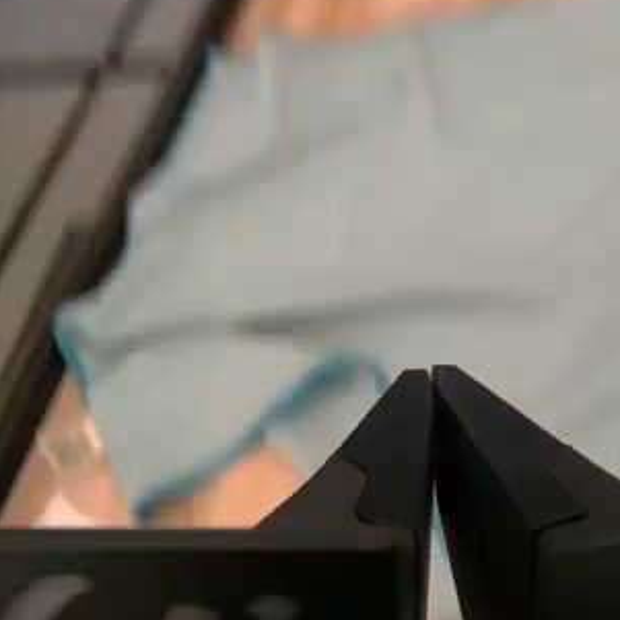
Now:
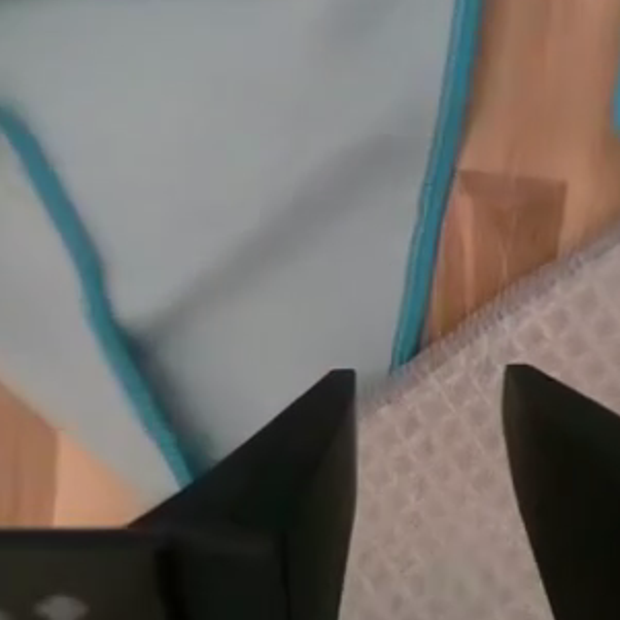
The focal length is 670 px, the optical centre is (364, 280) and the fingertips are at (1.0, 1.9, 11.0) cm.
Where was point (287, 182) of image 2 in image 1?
[548, 417]
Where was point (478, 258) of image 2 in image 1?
out of view
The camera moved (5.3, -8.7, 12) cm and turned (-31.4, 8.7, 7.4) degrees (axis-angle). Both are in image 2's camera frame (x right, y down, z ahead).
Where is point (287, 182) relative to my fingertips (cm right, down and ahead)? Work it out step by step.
Same point in image 1: (548, 417)
Lens distortion: small
Without the rotation = (548, 417) rotated by (31.4, -8.7, -7.4) degrees = (438, 21)
Shift in y = 21 - 182 = -161 px
Pixels from centre = 21 - 280 = -259 px
Depth = (focal length * move down - pixels from centre * move ahead) / shift = (670 * (-8.7) - (-259) * 12) / (-161) = (-5829 - (-3108)) / (-161) = -2721 / (-161) = 16.9 cm
Right of the camera = (x - centre x) * depth / focal length = (287 - 364) * 16.9 / 670 = -1.9 cm
Down from the camera = (y - centre y) * depth / focal length = (182 - 280) * 16.9 / 670 = -2.5 cm
Offset = (right, down, depth) - fingertips = (-1.9, -2.5, 16.9) - (1.0, 1.9, 11.0) = (-2.9, -4.4, 5.9) cm
Between the fingers? no
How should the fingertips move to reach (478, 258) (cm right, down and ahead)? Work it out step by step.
Same point in image 1: out of view, so can't triangulate
Depth by eye: about 16.2 cm
Right of the camera = (x - centre x) * depth / focal length = (478 - 364) * 16.2 / 670 = 2.8 cm
Down from the camera = (y - centre y) * depth / focal length = (258 - 280) * 16.2 / 670 = -0.5 cm
Offset = (right, down, depth) - fingertips = (2.8, -0.5, 16.2) - (1.0, 1.9, 11.0) = (1.8, -2.4, 5.2) cm
Between the fingers? no
